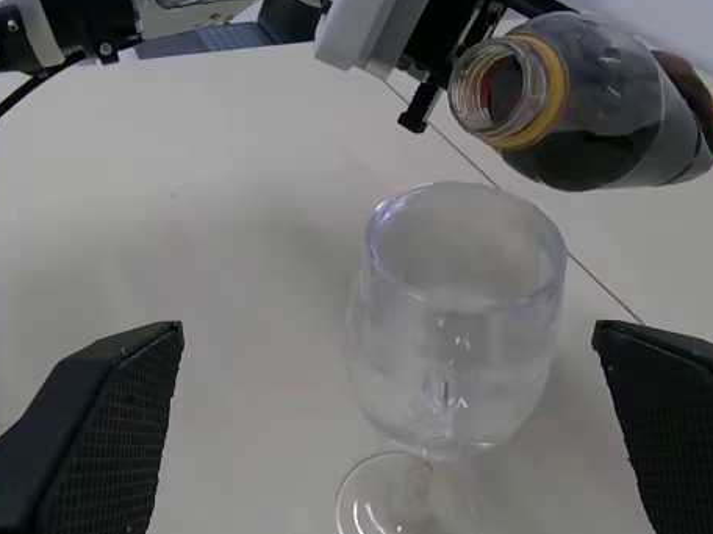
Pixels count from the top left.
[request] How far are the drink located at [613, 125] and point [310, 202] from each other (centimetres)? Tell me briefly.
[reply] About 31 centimeters apart.
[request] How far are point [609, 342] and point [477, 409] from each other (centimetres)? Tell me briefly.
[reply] About 10 centimeters apart.
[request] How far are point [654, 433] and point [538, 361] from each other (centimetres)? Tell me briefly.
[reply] About 11 centimeters apart.
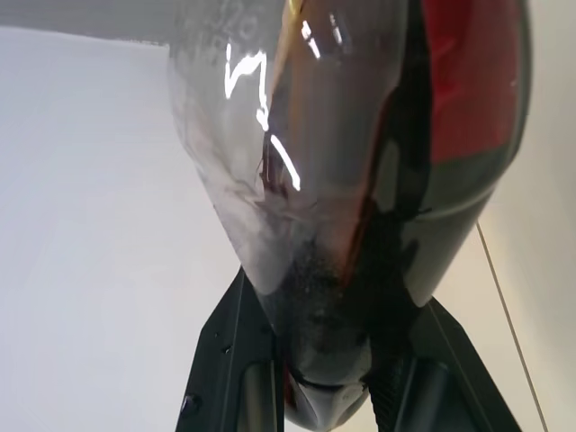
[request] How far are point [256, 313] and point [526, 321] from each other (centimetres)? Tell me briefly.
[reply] About 22 centimeters apart.
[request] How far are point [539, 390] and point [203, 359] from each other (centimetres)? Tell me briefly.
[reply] About 24 centimeters apart.
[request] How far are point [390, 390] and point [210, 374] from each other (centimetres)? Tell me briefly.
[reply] About 3 centimeters apart.
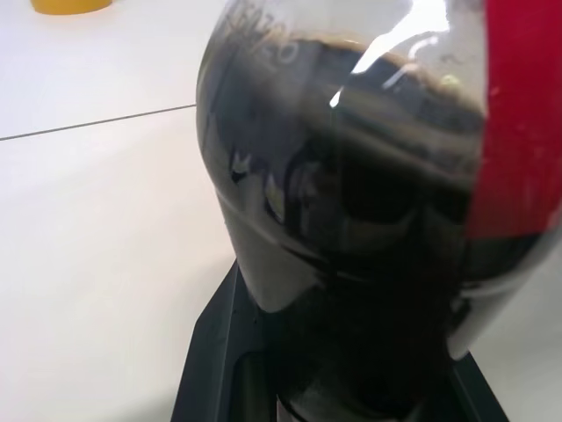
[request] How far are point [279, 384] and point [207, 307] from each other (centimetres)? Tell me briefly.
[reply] About 2 centimeters apart.
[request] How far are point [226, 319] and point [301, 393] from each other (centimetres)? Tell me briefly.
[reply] About 2 centimeters apart.
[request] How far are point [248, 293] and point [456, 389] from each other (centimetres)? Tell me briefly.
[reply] About 4 centimeters apart.
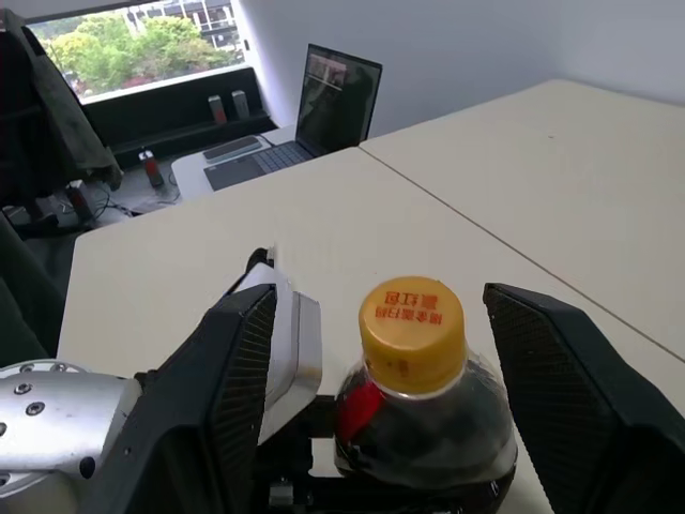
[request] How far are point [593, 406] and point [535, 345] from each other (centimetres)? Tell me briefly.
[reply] About 2 centimeters apart.
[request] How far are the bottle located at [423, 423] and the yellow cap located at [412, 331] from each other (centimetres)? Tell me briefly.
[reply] About 3 centimeters apart.
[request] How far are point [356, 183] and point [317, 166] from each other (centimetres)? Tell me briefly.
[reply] About 9 centimeters apart.
